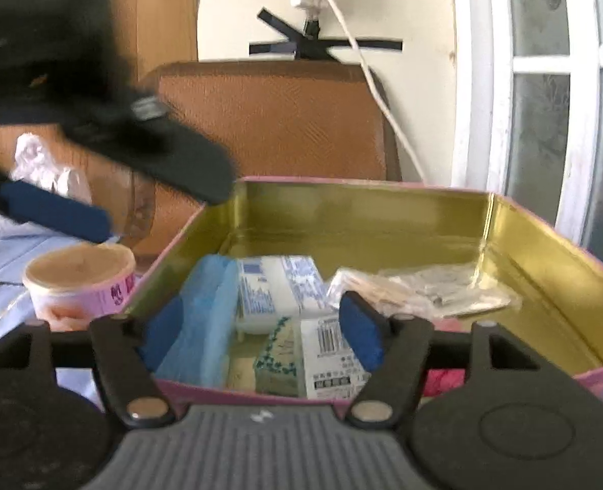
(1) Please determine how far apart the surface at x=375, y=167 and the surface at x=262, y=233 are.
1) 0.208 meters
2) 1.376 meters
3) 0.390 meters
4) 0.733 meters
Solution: 1)
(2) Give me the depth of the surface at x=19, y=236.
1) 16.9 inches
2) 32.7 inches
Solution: 1)
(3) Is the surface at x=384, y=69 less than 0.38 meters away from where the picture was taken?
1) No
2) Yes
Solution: 1)
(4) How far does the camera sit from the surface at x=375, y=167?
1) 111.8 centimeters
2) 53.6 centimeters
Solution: 2)
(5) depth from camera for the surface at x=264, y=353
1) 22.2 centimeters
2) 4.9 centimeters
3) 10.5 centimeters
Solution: 1)
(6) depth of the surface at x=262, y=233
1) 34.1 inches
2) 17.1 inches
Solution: 2)
